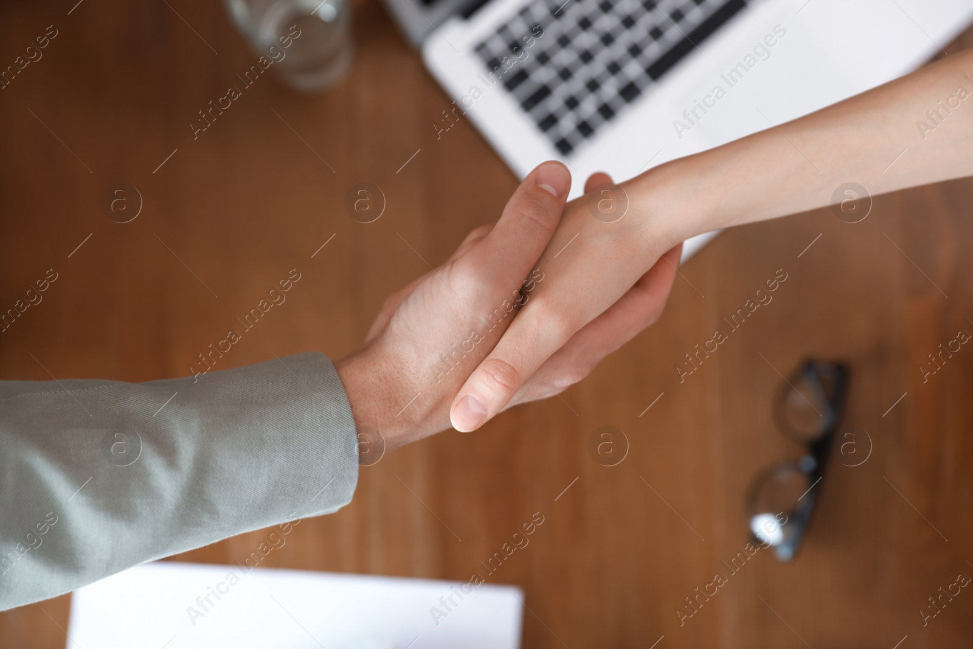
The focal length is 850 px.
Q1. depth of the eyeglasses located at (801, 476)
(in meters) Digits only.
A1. 0.588

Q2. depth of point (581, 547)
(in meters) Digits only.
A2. 0.591

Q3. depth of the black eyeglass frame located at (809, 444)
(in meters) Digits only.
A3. 0.593

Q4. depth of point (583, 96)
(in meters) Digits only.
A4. 0.601

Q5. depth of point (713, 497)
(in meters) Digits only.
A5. 0.597

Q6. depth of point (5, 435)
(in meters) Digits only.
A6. 0.415

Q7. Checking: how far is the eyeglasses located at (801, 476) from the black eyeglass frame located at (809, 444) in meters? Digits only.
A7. 0.023

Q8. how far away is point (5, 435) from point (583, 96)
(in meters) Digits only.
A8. 0.415

